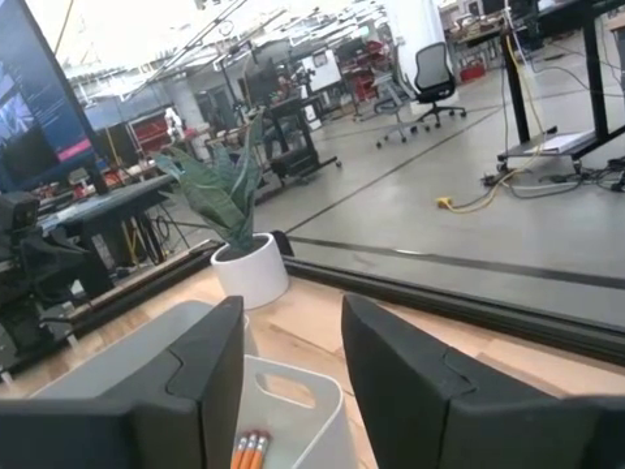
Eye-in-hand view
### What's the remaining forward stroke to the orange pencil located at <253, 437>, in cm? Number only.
16.6

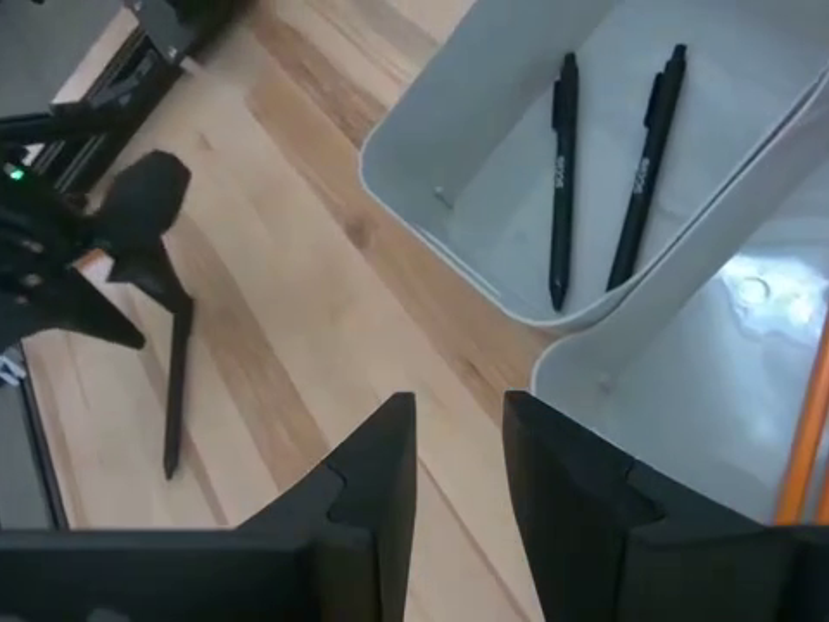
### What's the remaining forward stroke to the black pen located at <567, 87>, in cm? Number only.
23.2

